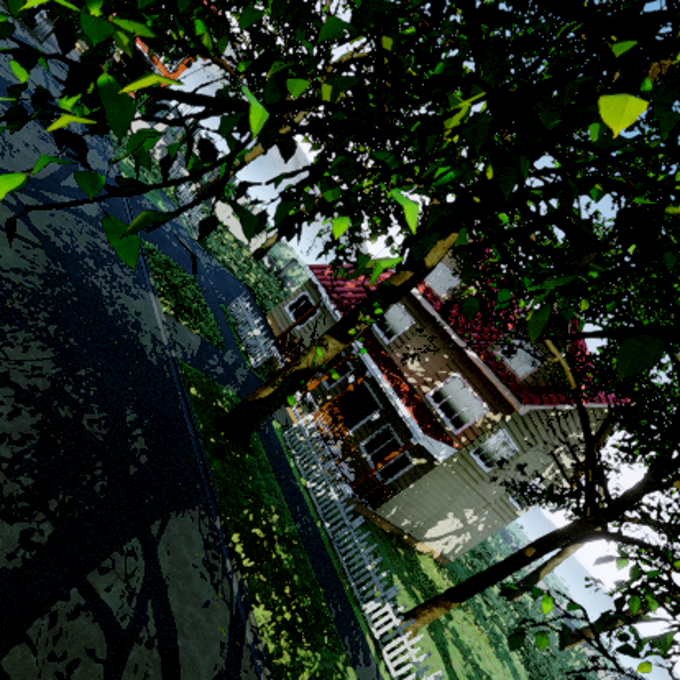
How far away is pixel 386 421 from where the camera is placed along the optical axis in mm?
19025

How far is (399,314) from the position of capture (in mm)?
21517

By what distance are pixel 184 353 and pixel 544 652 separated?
27.9m

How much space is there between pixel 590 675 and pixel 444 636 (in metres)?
33.6

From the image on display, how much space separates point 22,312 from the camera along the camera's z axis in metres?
9.03

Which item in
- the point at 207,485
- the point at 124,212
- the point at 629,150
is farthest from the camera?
the point at 124,212

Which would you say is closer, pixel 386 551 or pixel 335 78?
pixel 335 78

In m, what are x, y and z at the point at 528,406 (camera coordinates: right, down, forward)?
(5.77, 2.14, 16.47)

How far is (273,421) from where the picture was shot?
16.6m

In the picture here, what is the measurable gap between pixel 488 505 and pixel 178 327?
1380cm

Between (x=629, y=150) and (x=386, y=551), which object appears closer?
(x=629, y=150)

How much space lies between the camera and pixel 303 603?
1015 cm

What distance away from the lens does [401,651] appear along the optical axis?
11240 mm

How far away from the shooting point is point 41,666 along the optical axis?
193 inches

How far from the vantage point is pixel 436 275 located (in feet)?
71.0

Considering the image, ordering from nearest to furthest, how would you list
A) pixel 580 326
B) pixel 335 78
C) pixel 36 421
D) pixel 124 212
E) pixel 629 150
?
pixel 335 78
pixel 629 150
pixel 580 326
pixel 36 421
pixel 124 212

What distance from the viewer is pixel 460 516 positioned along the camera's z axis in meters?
20.4

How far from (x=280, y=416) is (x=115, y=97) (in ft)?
53.3

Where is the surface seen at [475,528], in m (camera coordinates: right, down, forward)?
(5.63, 7.93, 21.65)

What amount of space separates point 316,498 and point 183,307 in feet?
23.9

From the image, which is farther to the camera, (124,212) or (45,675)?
(124,212)

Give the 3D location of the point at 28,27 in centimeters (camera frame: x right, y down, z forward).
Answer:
(-1568, -1555, 2712)

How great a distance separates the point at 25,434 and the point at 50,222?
7.57 m
